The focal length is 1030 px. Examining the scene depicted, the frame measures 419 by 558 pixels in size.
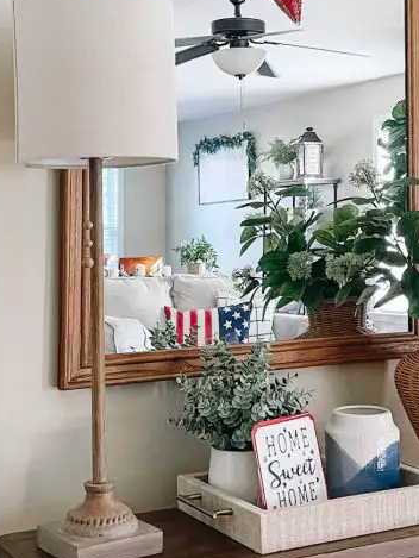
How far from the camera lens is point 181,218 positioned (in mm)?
1800

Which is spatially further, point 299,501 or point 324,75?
point 324,75

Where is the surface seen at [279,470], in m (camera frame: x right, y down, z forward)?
(0.11, 0.29, 1.60)

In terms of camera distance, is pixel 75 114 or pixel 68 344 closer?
pixel 75 114

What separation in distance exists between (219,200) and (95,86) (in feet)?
1.64

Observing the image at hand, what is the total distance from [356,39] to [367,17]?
0.19 ft

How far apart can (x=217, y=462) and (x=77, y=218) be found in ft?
1.48

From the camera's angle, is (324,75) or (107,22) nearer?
(107,22)

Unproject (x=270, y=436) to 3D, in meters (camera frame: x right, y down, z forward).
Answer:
(0.09, 0.24, 1.60)

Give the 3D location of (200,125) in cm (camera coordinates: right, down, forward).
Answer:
(-2, -27, 182)

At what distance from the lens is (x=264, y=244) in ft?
6.19

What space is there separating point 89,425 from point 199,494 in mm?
219

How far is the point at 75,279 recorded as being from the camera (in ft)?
5.59

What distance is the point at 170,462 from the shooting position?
184 cm

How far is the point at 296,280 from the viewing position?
1906 millimetres

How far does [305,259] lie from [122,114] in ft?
2.02

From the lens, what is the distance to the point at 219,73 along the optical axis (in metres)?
1.84

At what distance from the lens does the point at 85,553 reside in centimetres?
146

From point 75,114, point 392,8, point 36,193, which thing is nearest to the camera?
point 75,114

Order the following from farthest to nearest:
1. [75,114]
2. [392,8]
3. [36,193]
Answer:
[392,8] → [36,193] → [75,114]

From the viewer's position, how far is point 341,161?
6.41 feet

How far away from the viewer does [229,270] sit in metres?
1.86

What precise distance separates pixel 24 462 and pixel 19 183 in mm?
448
